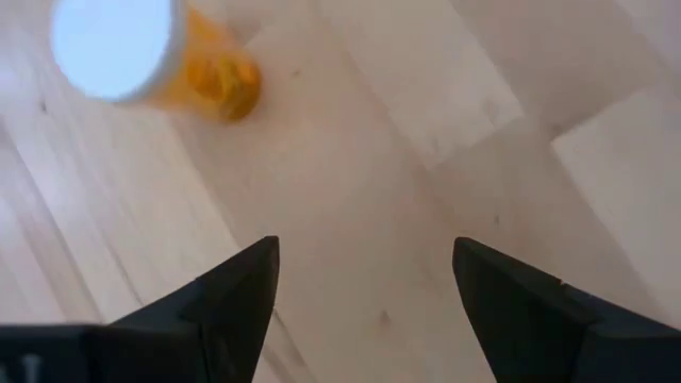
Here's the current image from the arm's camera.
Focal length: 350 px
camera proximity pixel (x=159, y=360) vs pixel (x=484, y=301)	pixel (x=159, y=360)
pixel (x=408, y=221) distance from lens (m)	0.151
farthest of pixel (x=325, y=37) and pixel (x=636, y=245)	pixel (x=325, y=37)
